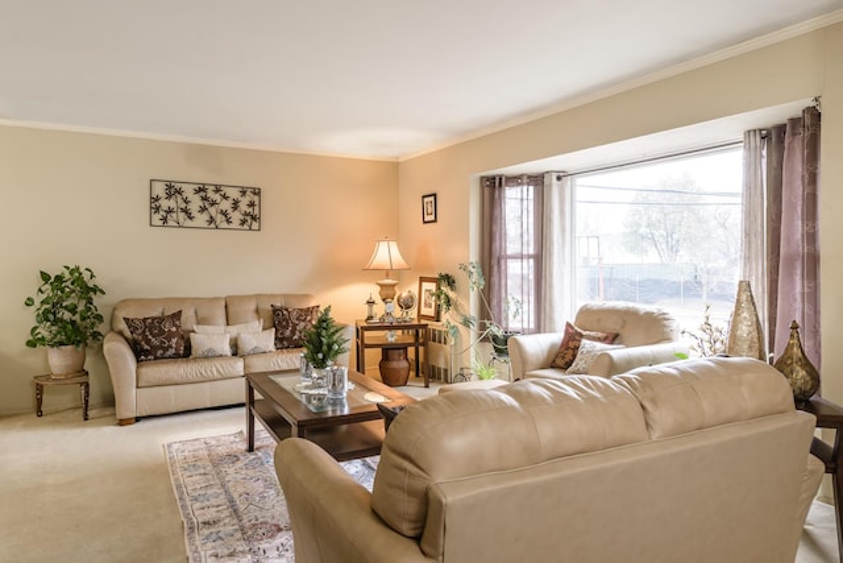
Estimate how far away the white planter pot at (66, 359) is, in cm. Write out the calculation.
Edge pixels: (47, 359), (85, 359)
Physical size ≈ 31.3 cm
Size in pixels = 85 − 47 = 38 px
Focal length ≈ 560 px
Depth = focal length × physical size ÷ size in pixels = 560 × 31.3 ÷ 38 = 461.3 cm
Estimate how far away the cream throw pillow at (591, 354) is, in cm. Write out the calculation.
Edge pixels: (566, 372), (624, 346)
Physical size ≈ 43.4 cm
Size in pixels = √((624 − 566)² + (372 − 346)²) = 64 px
Depth = focal length × physical size ÷ size in pixels = 560 × 43.4 ÷ 64 = 379.8 cm
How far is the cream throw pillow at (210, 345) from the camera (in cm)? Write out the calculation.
Edge pixels: (190, 345), (230, 345)
Physical size ≈ 33.7 cm
Size in pixels = 230 − 190 = 40 px
Depth = focal length × physical size ÷ size in pixels = 560 × 33.7 ÷ 40 = 471.8 cm
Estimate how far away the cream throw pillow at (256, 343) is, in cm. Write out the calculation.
Edge pixels: (236, 344), (275, 340)
Physical size ≈ 34.1 cm
Size in pixels = √((275 − 236)² + (344 − 340)²) = 39 px
Depth = focal length × physical size ÷ size in pixels = 560 × 34.1 ÷ 39 = 489.6 cm
